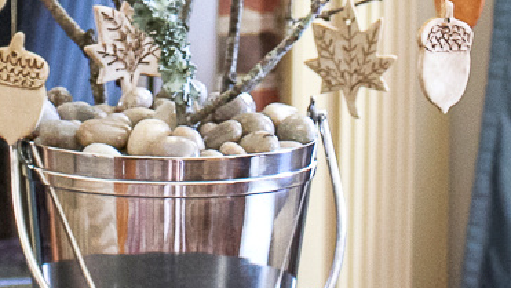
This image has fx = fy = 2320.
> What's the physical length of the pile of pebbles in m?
0.17 m
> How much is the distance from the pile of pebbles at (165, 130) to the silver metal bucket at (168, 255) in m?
0.08 m
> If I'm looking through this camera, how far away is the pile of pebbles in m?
1.44 m
